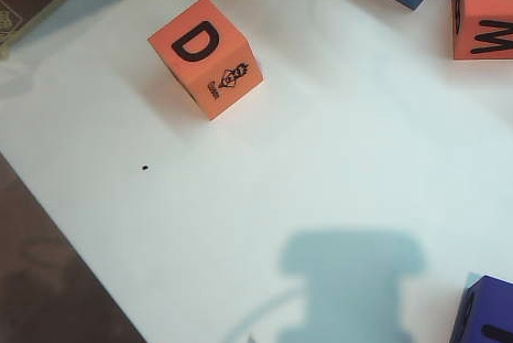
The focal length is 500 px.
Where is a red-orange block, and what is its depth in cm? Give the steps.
Pixel: (206, 52)
Edge pixels: (178, 17), (240, 96)
Span in pixels = sqrt((240 - 178)**2 + (96 - 17)**2) = 100 px
Physical span ~ 6.7 cm
Depth = focal length * physical span / span in pixels = 500 * 6.7 / 100 = 33.5 cm
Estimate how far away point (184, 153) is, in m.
0.366
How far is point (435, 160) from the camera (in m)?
0.342
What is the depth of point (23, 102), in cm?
39.8
